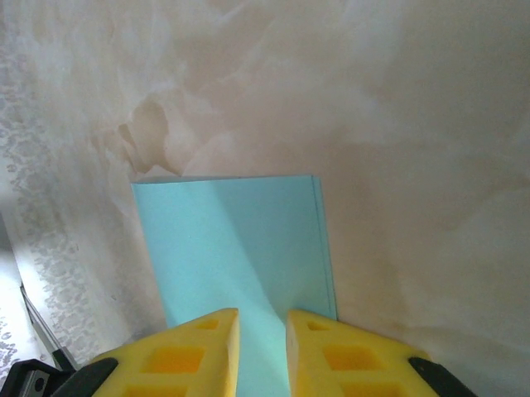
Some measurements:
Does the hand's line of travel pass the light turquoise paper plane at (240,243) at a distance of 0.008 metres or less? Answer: no
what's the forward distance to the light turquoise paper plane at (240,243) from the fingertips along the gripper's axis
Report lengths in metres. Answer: Roughly 0.014 metres ahead of the tips.
